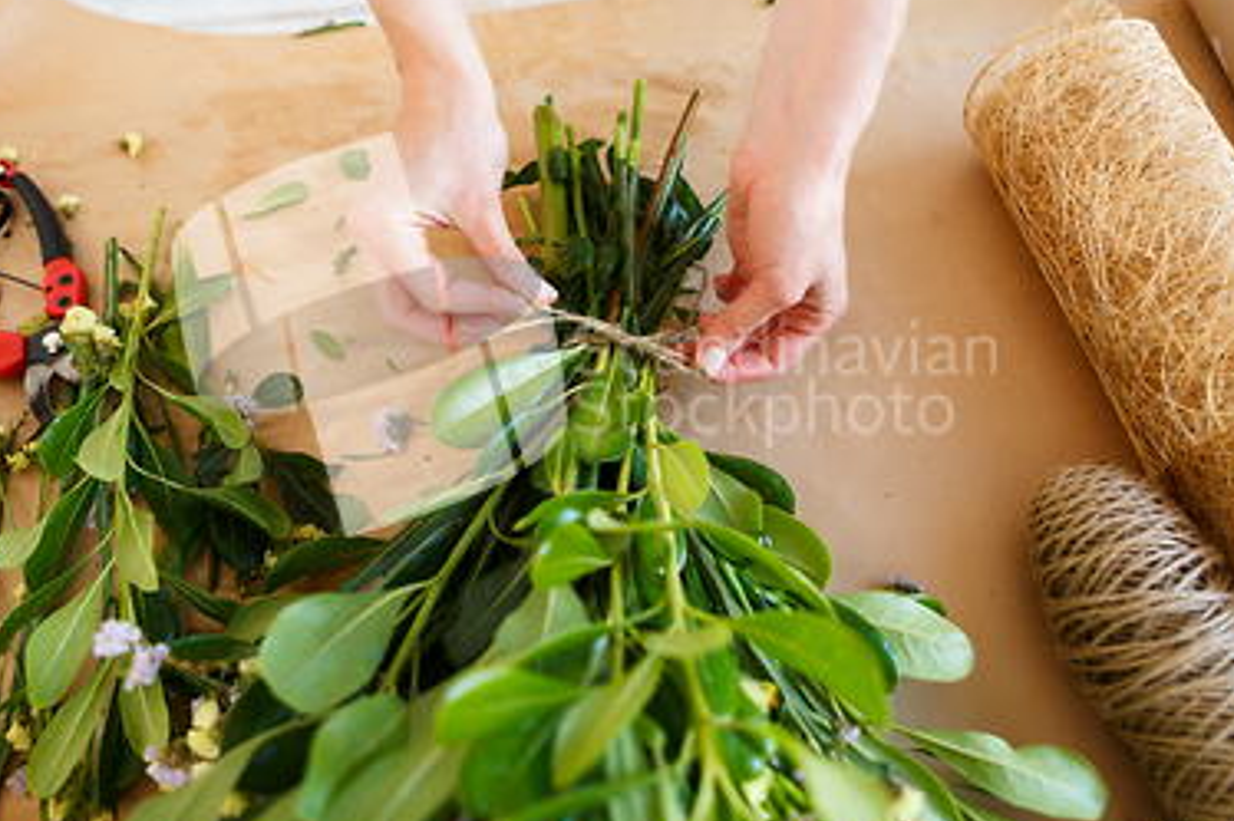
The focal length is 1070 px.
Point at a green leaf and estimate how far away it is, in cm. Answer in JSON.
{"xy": [1021, 773], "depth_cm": 43.1}
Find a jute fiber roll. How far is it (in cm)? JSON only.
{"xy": [1192, 680], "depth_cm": 45.1}
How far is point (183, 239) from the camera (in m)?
0.61
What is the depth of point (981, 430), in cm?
58.3
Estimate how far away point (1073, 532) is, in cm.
49.7
